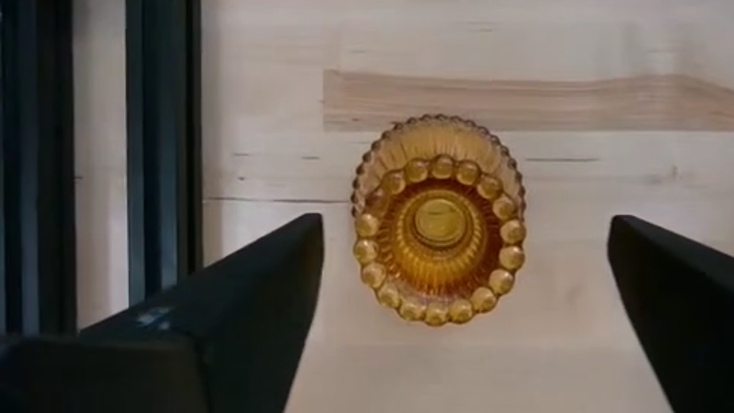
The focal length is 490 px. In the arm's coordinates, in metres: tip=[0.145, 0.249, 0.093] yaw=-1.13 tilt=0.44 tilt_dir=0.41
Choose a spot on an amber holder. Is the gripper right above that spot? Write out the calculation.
Amber holder: at (438, 186)
Where the gripper would land: (465, 244)
Offset right in the picture ≈ -0.007 m
Offset up in the picture ≈ 0.014 m
Picture right, in the arm's axes = (cos(yaw), sin(yaw)) = (cos(-1.13), sin(-1.13)) = (0.427, -0.904)
Picture up, in the arm's axes = (-sin(yaw), cos(yaw)) = (0.904, 0.427)
Move = offset right * picture right + offset up * picture up = -0.007 * (0.427, -0.904) + 0.014 * (0.904, 0.427) = (0.010, 0.012) m
Goal = tip + move = (0.145, 0.249) + (0.010, 0.012) = (0.155, 0.261) m
Distance to move = sqrt(0.010^2 + 0.012^2) = 0.016 m
Lined up (within 0.02 m)? 0.016 < 0.02, so yes
